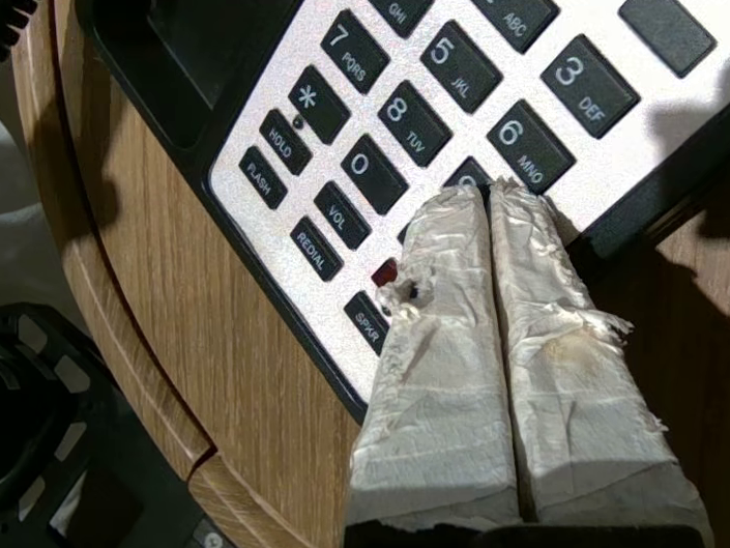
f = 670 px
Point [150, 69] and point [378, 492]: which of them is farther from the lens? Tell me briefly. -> Point [150, 69] sits farther back.
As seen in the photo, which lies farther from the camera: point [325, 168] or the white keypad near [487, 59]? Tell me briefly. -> The more distant is point [325, 168].
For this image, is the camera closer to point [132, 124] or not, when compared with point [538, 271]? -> No.
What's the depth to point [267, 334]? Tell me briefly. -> About 21.8cm from the camera.
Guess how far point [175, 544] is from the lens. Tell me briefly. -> 41.0cm or so.
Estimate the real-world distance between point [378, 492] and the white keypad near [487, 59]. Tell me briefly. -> Straight line: 9.1cm.
